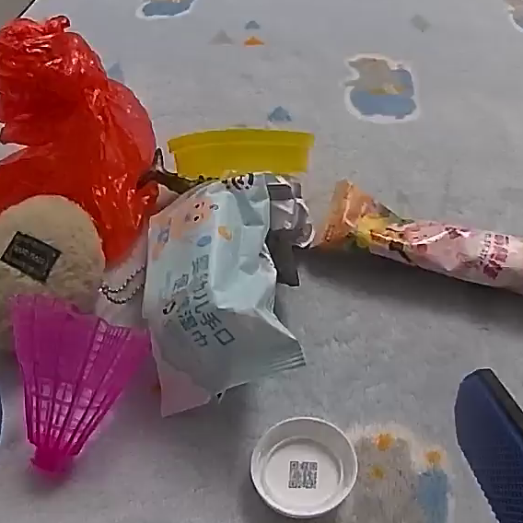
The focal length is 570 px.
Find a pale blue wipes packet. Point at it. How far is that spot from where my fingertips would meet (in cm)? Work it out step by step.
Where the fingertips would meet: pixel (233, 389), depth ≈ 12.9 cm
Pale blue wipes packet: pixel (213, 321), depth ≈ 20.6 cm
Ahead = object depth - fingertip depth = 20.6 - 12.9 = 7.7 cm
Right of the fingertips ≈ -0.7 cm
Down from the fingertips ≈ -0.4 cm
Distance = sqrt(ahead^2 + right^2 + down^2) = sqrt(7.7^2 + (-0.7)^2 + (-0.4)^2) = 7.7 cm
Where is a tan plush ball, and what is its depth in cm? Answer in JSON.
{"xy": [43, 247], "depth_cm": 24.2}
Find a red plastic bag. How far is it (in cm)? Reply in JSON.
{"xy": [85, 131], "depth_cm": 27.7}
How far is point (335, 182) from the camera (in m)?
0.32
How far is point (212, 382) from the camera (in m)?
0.22
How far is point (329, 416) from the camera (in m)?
0.23
